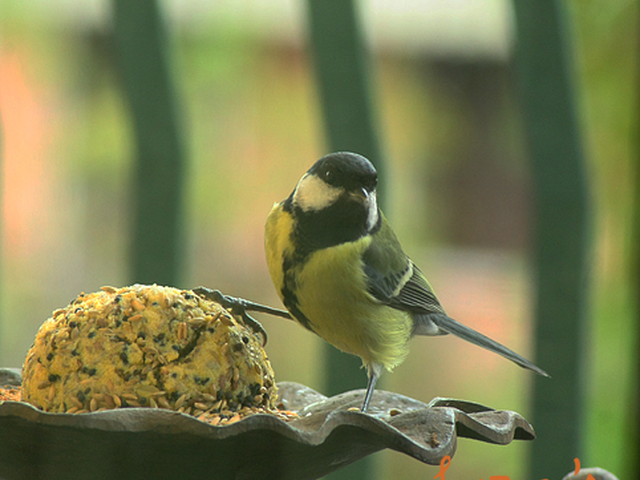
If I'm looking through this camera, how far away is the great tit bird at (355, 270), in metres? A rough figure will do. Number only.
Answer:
0.51
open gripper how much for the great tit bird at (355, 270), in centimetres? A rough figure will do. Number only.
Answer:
5
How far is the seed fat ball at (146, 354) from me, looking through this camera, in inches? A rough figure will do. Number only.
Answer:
17
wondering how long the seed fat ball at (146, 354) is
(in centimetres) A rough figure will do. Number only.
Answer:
8
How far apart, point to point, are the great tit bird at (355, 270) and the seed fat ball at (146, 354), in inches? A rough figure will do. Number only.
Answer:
4
